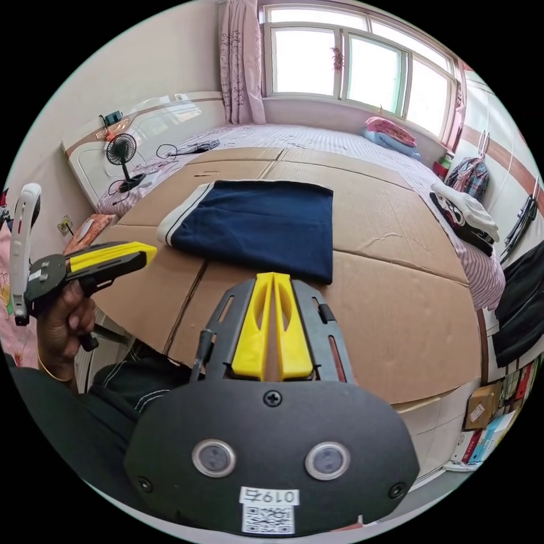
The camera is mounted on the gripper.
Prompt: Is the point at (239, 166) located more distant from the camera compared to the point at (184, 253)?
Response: Yep.

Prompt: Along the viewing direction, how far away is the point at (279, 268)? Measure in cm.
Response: 30.2

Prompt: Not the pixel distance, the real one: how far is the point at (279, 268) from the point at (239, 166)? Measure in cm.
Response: 66.4

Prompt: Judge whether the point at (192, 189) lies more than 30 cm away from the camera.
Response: Yep.

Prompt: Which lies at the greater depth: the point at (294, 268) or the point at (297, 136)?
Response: point at (297, 136)

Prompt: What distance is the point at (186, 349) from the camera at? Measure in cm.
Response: 24.9

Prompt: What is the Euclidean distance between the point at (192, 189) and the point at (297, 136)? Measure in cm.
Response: 137.8

